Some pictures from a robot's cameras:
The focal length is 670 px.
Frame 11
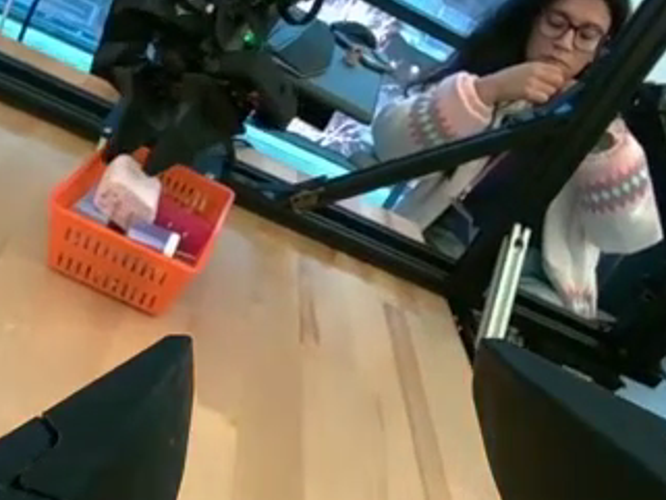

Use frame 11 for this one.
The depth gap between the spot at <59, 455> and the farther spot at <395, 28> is 343 centimeters.
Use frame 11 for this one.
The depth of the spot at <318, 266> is 69 centimeters.
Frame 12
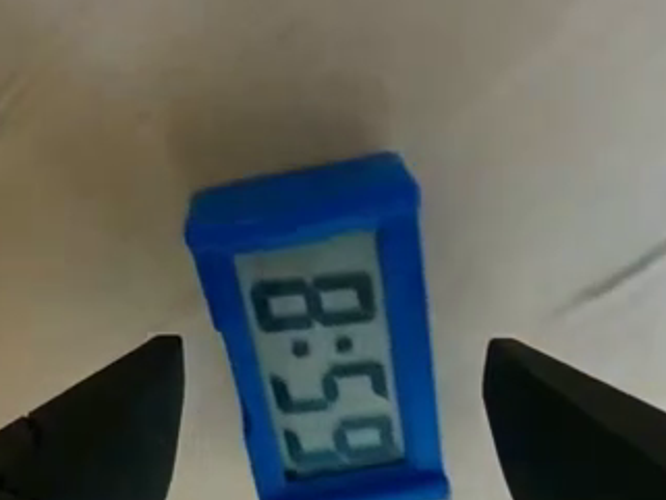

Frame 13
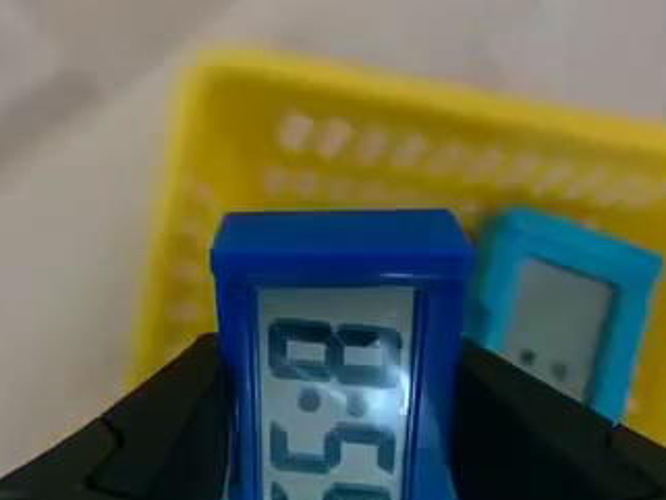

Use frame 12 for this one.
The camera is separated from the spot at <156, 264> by 11 centimeters.
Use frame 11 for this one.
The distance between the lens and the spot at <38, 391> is 37 centimeters.
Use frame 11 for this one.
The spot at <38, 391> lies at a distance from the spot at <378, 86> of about 95 centimeters.
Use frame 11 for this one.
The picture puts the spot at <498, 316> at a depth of 70 centimeters.
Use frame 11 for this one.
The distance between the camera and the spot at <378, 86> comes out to 121 centimeters.
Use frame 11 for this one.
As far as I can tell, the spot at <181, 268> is 45 centimeters from the camera.
